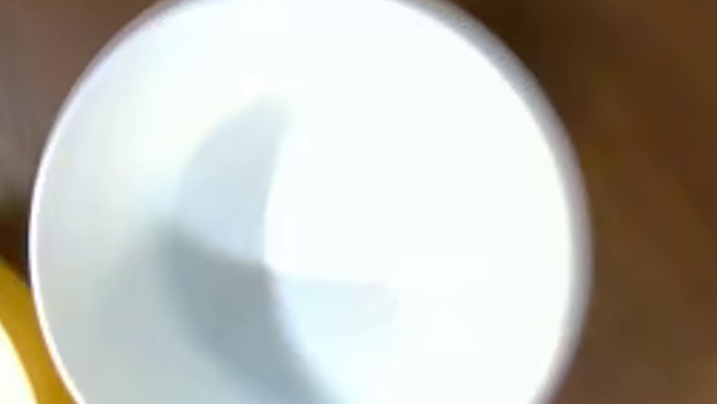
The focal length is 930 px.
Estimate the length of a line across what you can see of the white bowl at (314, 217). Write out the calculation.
Physical size: about 12.1 cm
Opposite edges: (32, 246), (587, 246)
Apparent size = 587 - 32 = 555 px
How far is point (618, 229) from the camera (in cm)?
23.4
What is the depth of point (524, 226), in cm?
21.1
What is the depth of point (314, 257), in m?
0.243
